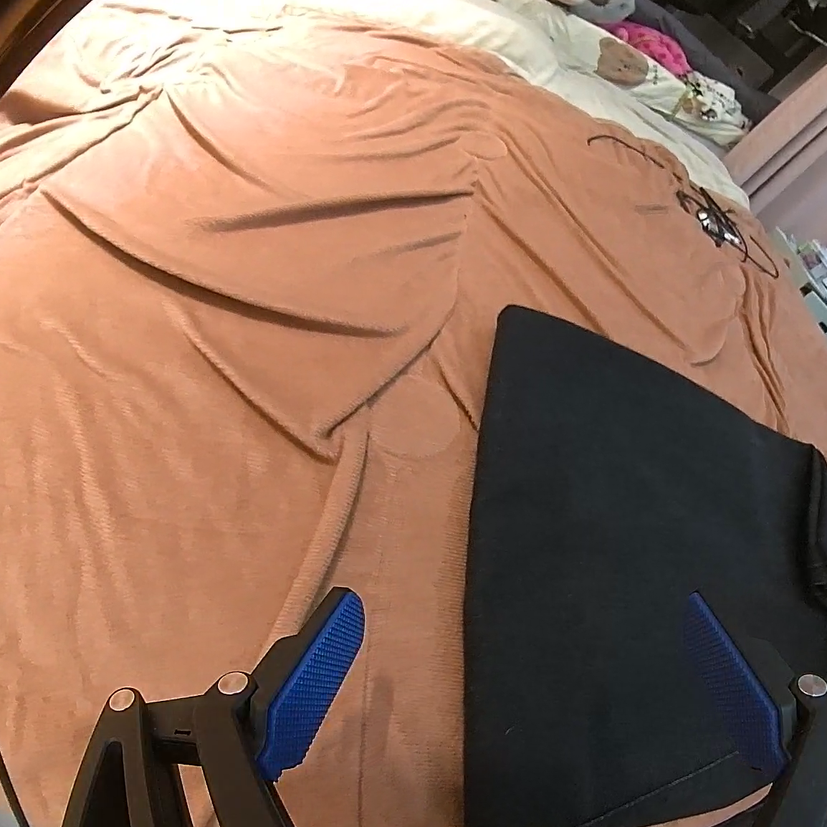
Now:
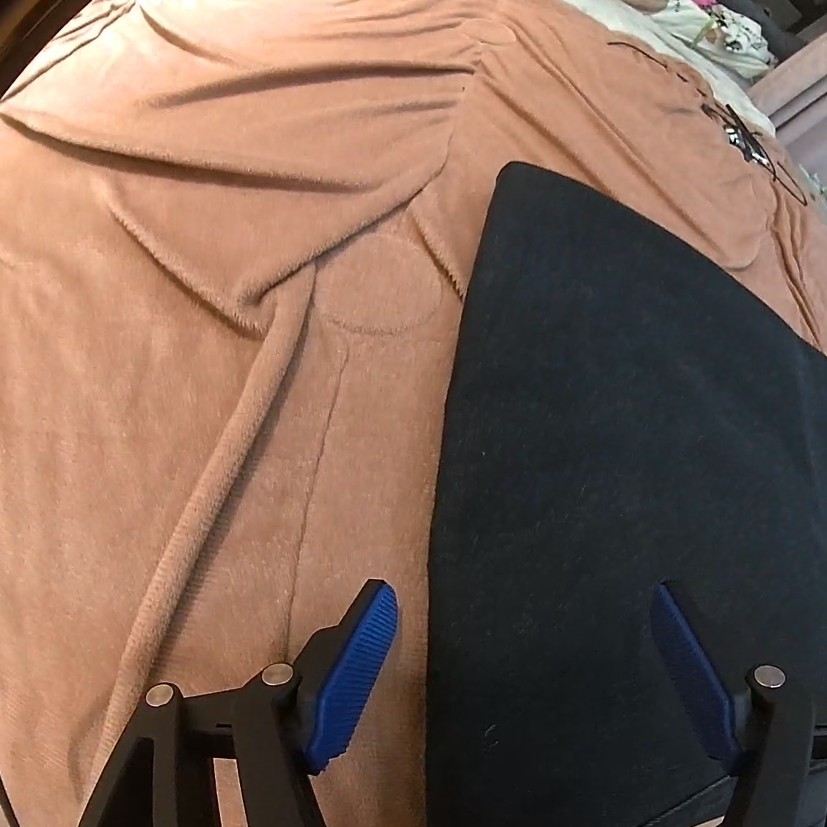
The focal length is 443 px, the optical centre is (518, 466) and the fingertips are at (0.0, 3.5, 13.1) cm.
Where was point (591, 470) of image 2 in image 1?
[575, 553]
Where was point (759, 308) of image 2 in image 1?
[717, 404]
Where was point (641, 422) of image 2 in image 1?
[613, 515]
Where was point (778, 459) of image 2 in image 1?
[728, 533]
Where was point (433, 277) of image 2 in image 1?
[454, 413]
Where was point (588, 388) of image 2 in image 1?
[573, 492]
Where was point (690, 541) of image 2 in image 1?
[653, 601]
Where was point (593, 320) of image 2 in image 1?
[575, 439]
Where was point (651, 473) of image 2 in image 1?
[620, 553]
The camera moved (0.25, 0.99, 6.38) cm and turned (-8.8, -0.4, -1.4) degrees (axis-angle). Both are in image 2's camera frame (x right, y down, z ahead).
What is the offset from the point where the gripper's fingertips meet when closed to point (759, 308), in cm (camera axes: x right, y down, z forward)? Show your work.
Same point in image 1: (717, 404)
Lens distortion: too large to triangulate
Depth ~ 23.9 cm
Right of the camera ~ 15.4 cm
Down from the camera ~ -10.1 cm
Offset = (right, down, depth) - fingertips = (15.4, -10.1, 23.9) - (0.0, 3.5, 13.1) = (15.4, -13.6, 10.8) cm
Between the fingers? no
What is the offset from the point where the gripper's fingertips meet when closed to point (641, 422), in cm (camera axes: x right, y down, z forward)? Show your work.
Same point in image 1: (613, 515)
Lens distortion: too large to triangulate
Depth ~ 16.6 cm
Right of the camera ~ 4.8 cm
Down from the camera ~ -1.7 cm
Offset = (right, down, depth) - fingertips = (4.8, -1.7, 16.6) - (0.0, 3.5, 13.1) = (4.8, -5.2, 3.5) cm
Between the fingers? no
